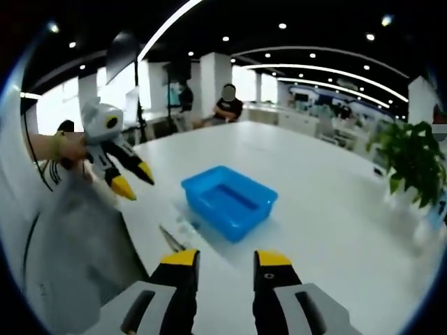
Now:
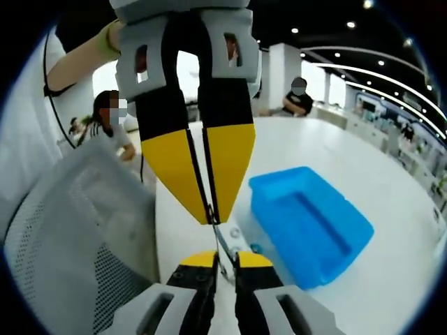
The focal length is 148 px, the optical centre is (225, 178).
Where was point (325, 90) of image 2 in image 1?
[257, 90]
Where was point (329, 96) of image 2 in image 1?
[261, 95]
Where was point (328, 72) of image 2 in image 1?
[259, 73]
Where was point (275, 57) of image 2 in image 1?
[206, 67]
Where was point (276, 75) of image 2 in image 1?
[207, 84]
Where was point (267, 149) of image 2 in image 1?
[196, 158]
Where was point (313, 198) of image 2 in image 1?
[231, 185]
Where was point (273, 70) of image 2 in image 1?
[204, 79]
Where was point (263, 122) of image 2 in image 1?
[193, 135]
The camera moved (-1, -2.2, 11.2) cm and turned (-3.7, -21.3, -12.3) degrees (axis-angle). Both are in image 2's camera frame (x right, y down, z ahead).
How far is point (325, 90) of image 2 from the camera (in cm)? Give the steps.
Match in image 1: (257, 90)
Lens distortion: too large to triangulate
Depth ≈ 355.5 cm
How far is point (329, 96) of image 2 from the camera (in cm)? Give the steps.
Match in image 1: (261, 95)
Lens distortion: too large to triangulate
Depth ≈ 368.9 cm
